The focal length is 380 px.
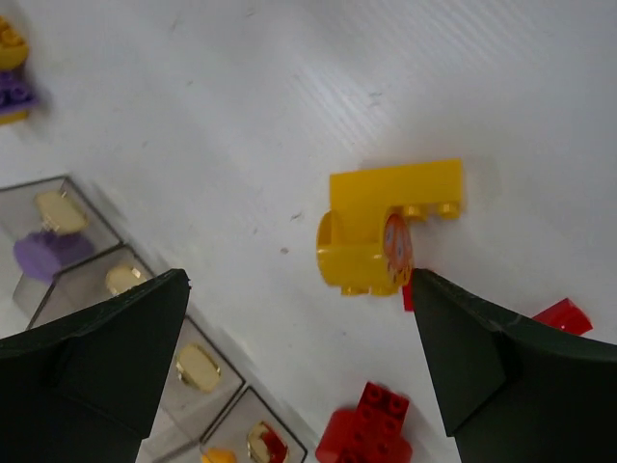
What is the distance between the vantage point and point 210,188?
26.3 cm

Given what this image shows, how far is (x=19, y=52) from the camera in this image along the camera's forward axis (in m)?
0.28

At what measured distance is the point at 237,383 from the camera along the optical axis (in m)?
0.32

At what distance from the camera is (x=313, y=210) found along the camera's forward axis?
236mm

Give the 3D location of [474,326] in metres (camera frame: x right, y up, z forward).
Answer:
(0.040, -0.022, 0.093)

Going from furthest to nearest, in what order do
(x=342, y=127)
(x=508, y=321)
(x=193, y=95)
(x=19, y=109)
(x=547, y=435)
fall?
(x=19, y=109) > (x=193, y=95) > (x=342, y=127) > (x=508, y=321) > (x=547, y=435)

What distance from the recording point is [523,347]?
0.07 metres

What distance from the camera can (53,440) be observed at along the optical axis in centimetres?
7.6

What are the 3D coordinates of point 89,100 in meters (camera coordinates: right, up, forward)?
(-0.167, 0.102, 0.280)

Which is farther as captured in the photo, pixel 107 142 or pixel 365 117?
pixel 107 142

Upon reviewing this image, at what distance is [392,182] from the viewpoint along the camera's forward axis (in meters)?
0.18

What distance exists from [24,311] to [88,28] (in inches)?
13.58

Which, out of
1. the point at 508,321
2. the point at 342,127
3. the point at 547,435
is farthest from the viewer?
the point at 342,127

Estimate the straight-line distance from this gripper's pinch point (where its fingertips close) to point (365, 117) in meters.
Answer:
0.10

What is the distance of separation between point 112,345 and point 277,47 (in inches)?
6.98

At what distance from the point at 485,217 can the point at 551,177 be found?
3.5 cm

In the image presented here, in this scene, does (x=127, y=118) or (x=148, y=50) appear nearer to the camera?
(x=148, y=50)

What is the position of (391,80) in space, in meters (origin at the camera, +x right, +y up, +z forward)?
(0.041, 0.080, 0.192)

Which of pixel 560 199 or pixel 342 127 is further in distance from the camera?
pixel 342 127

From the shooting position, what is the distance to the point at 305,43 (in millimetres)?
202

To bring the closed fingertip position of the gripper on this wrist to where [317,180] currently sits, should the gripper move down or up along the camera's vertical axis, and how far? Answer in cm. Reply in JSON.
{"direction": "up", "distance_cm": 5.0}

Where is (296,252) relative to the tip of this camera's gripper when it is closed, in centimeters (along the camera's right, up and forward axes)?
(-0.4, 0.6, 10.4)

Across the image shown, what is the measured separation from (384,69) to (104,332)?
0.561 feet

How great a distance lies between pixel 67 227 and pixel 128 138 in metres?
0.08

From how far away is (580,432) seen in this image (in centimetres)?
6.0

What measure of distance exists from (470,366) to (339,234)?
0.10 meters

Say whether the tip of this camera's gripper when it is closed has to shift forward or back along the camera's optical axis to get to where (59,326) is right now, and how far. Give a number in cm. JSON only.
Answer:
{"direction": "back", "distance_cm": 5.8}
